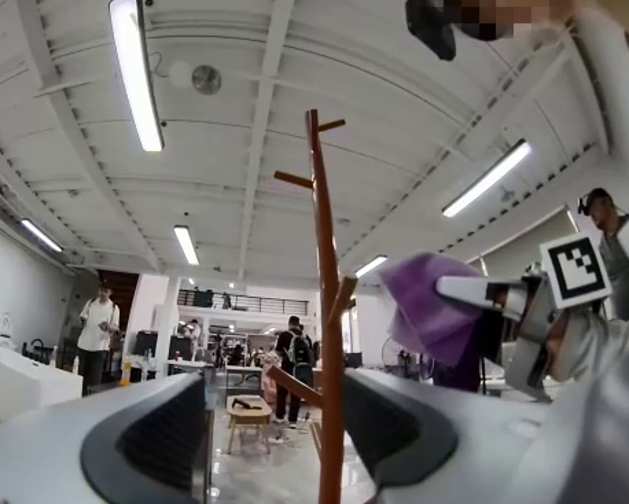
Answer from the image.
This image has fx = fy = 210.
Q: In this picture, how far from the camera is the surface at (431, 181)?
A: 7.4 ft.
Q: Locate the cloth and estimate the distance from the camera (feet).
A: (434, 311), 0.8 ft
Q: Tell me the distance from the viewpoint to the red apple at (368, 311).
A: Red apple not found.
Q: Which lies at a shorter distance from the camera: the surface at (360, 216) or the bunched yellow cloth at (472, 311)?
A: No bunched yellow cloth in this image.
